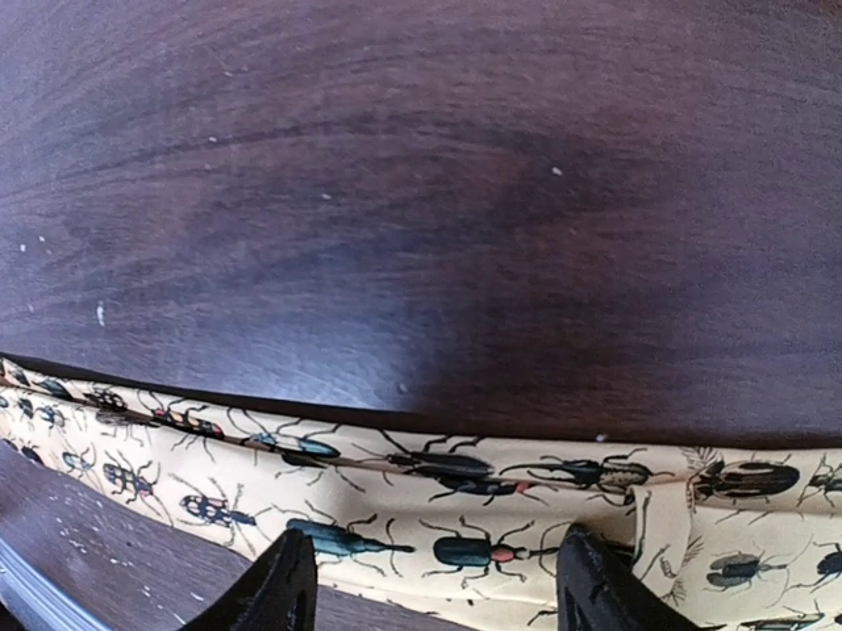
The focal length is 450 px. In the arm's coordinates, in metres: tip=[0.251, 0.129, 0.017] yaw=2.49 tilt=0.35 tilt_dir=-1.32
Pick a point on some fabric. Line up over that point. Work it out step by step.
Fabric: at (442, 526)
Going straight down, the gripper lands at: (434, 551)
Gap right in the image ~ 0.001 m
Gap up in the image ~ 0.007 m
Image right, in the arm's axes = (cos(yaw), sin(yaw)) = (cos(2.49), sin(2.49)) = (-0.795, 0.606)
Image up, in the arm's axes = (-sin(yaw), cos(yaw)) = (-0.606, -0.795)
Move = gap right * image right + gap up * image up = 0.001 * (-0.795, 0.606) + 0.007 * (-0.606, -0.795) = (-0.005, -0.005) m
New position = tip + move = (0.251, 0.129) + (-0.005, -0.005) = (0.246, 0.124) m
Distance to move = sqrt((-0.005)**2 + (-0.005)**2) = 0.007 m
Lined up before the move (within 0.02 m)? 0.007 < 0.02, so yes
